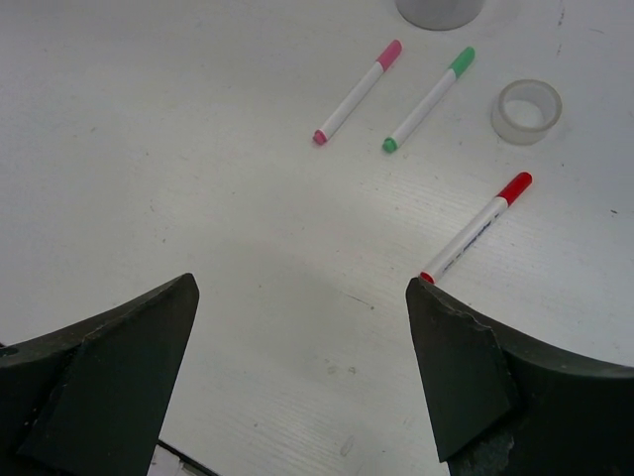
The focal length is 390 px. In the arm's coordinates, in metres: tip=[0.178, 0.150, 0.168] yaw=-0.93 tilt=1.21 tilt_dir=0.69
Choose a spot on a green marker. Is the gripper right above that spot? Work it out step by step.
Green marker: pixel (461, 63)
Spot straight below the gripper: (335, 329)
Gap right in the image: about 0.116 m
Gap up in the image: about 0.227 m
Image right, in the arm's axes = (cos(yaw), sin(yaw)) = (cos(-0.93), sin(-0.93)) = (0.598, -0.802)
Image up, in the arm's axes = (-sin(yaw), cos(yaw)) = (0.802, 0.598)
Move = gap right * image right + gap up * image up = 0.116 * (0.598, -0.802) + 0.227 * (0.802, 0.598) = (0.251, 0.043) m
Goal = tip + move = (0.178, 0.150) + (0.251, 0.043) = (0.429, 0.193) m
Distance to move = sqrt(0.251^2 + 0.043^2) = 0.255 m
Lined up (within 0.02 m)? 0.255 >= 0.02, so no
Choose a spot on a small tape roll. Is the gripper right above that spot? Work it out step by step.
Small tape roll: pixel (533, 94)
Spot straight below the gripper: (335, 329)
Gap right in the image: about 0.170 m
Gap up in the image: about 0.190 m
Image right, in the arm's axes = (cos(yaw), sin(yaw)) = (cos(-0.93), sin(-0.93)) = (0.598, -0.802)
Image up, in the arm's axes = (-sin(yaw), cos(yaw)) = (0.802, 0.598)
Move = gap right * image right + gap up * image up = 0.170 * (0.598, -0.802) + 0.190 * (0.802, 0.598) = (0.254, -0.023) m
Goal = tip + move = (0.178, 0.150) + (0.254, -0.023) = (0.432, 0.127) m
Distance to move = sqrt(0.254^2 + (-0.023)^2) = 0.255 m
Lined up (within 0.02 m)? 0.255 >= 0.02, so no
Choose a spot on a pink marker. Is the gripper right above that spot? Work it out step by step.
Pink marker: pixel (324, 133)
Spot straight below the gripper: (335, 329)
Gap right in the image: about -0.006 m
Gap up in the image: about 0.164 m
Image right, in the arm's axes = (cos(yaw), sin(yaw)) = (cos(-0.93), sin(-0.93)) = (0.598, -0.802)
Image up, in the arm's axes = (-sin(yaw), cos(yaw)) = (0.802, 0.598)
Move = gap right * image right + gap up * image up = -0.006 * (0.598, -0.802) + 0.164 * (0.802, 0.598) = (0.128, 0.103) m
Goal = tip + move = (0.178, 0.150) + (0.128, 0.103) = (0.306, 0.253) m
Distance to move = sqrt(0.128^2 + 0.103^2) = 0.164 m
Lined up (within 0.02 m)? 0.164 >= 0.02, so no
